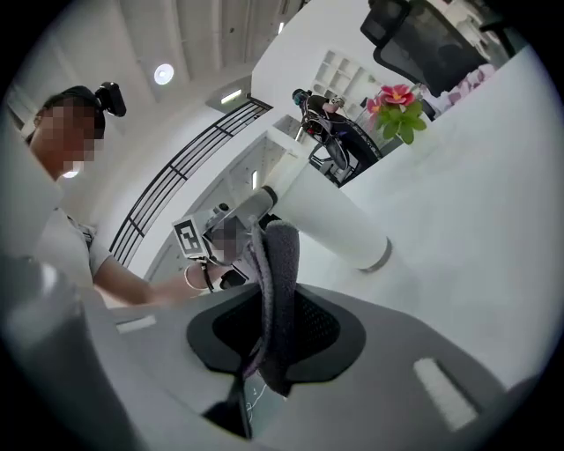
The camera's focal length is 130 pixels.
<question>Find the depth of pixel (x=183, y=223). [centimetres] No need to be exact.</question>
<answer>18</answer>
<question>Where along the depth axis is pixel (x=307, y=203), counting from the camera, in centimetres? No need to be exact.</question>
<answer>14</answer>
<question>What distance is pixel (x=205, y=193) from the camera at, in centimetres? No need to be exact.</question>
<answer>249</answer>
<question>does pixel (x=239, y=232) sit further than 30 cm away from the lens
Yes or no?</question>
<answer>no</answer>
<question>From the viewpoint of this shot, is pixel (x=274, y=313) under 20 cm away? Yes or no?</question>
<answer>yes</answer>
